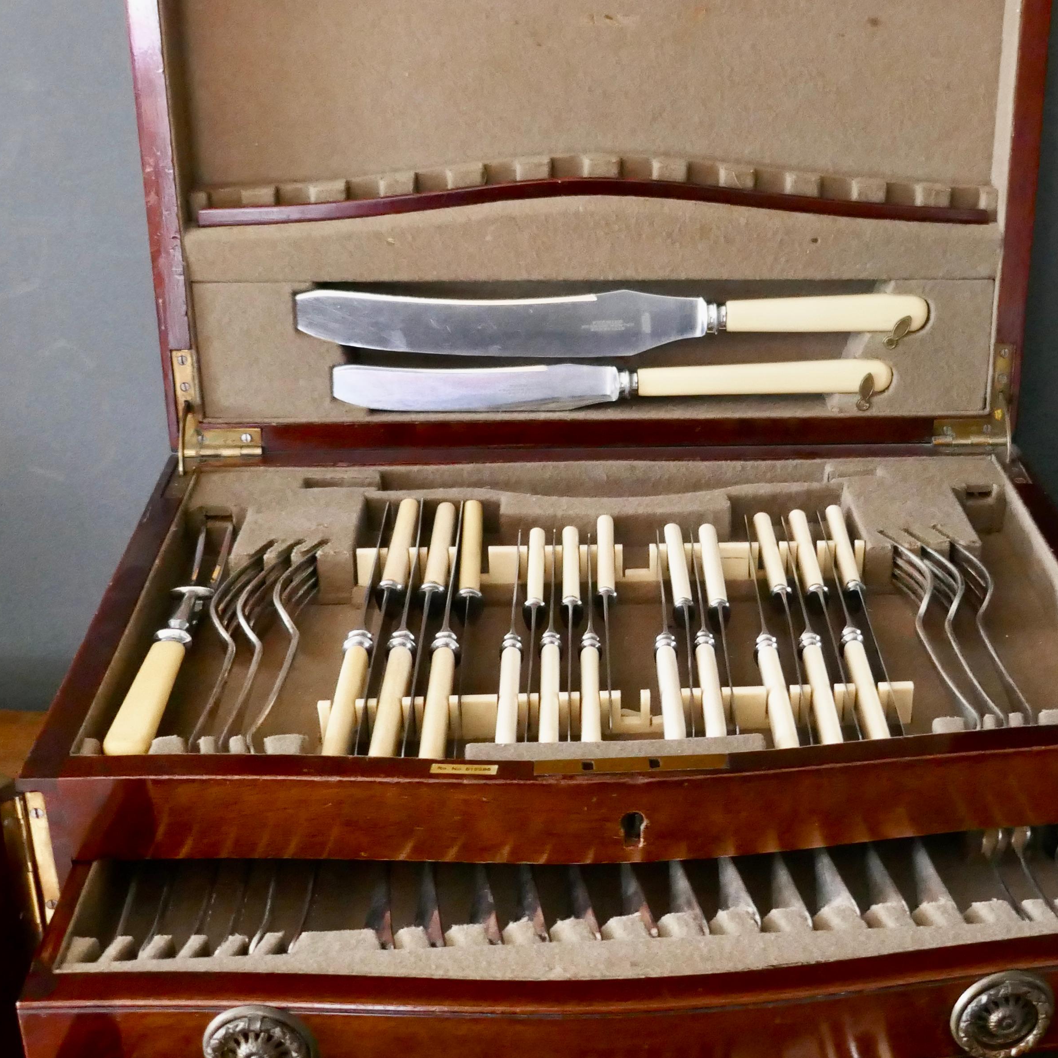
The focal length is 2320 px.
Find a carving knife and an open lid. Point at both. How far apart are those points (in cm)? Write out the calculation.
Carving knife: at (586, 323), depth: about 116.8 cm
Open lid: at (585, 79), depth: about 116.2 cm
Difference across the image: about 12.1 cm
Depth difference = 116.8 - 116.2 = 0.6 cm
Straight-line distance = sqrt(difference across the image^2 + depth difference^2) = sqrt(12.1^2 + 0.6^2) = 12.1 cm
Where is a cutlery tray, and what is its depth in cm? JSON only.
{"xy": [609, 966], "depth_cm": 90.6}
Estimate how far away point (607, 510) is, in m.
1.161
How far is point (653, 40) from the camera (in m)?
1.156
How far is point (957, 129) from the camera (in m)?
1.179
